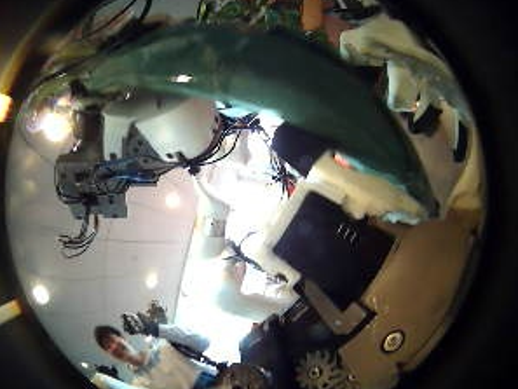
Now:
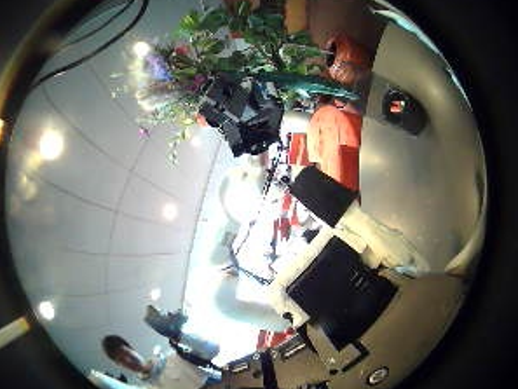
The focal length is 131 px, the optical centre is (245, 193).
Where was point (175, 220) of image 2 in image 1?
[175, 208]
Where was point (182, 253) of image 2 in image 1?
[181, 242]
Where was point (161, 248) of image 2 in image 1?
[160, 236]
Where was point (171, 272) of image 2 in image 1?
[169, 261]
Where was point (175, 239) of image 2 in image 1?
[175, 228]
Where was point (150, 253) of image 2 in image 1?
[150, 241]
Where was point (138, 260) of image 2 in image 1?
[137, 247]
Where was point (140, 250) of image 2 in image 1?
[139, 237]
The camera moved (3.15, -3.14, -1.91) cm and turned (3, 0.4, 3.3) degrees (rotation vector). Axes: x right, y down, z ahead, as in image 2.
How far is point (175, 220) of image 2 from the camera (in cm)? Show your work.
Same point in image 1: (175, 208)
Lens distortion: too large to triangulate
Depth ≈ 242.3 cm
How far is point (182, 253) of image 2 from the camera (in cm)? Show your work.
Same point in image 1: (181, 242)
Lens distortion: too large to triangulate
Depth ≈ 269.4 cm
